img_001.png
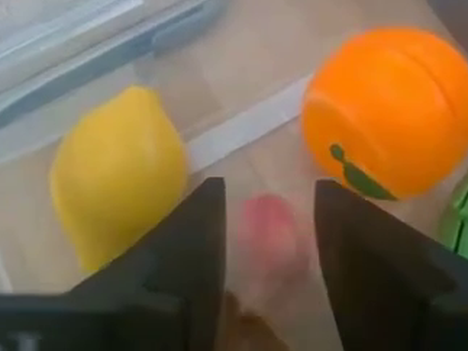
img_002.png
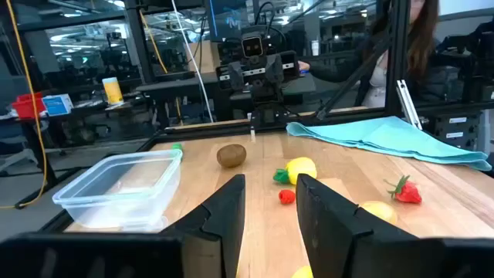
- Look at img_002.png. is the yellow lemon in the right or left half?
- Right
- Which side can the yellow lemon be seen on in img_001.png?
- Left
